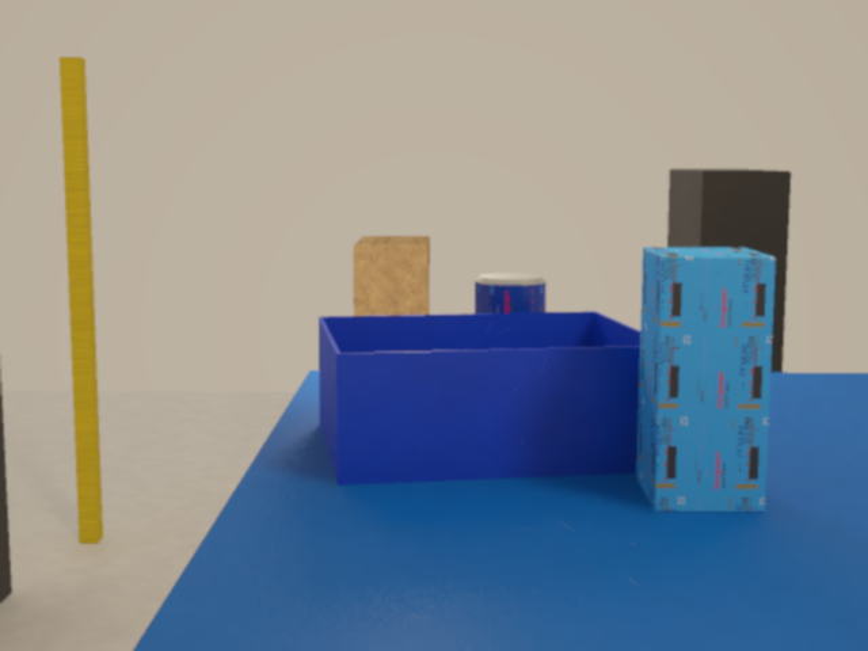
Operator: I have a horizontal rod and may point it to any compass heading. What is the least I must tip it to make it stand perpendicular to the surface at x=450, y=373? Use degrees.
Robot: About 0 deg.
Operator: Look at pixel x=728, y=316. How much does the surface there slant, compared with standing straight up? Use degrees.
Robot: About 0 deg.
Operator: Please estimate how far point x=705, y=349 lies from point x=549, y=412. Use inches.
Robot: About 6 inches.
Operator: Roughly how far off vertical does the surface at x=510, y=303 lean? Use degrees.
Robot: About 0 deg.
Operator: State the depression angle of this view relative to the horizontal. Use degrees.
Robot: About 8 deg.
